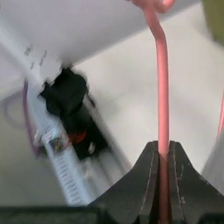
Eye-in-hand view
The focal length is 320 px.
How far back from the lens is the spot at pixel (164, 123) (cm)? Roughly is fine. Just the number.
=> 13
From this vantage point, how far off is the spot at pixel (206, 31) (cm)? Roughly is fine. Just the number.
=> 85
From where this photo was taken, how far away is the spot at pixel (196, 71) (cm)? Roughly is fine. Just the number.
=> 75
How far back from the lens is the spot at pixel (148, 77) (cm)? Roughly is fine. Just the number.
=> 79
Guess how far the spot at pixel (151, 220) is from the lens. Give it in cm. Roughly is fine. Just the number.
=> 7
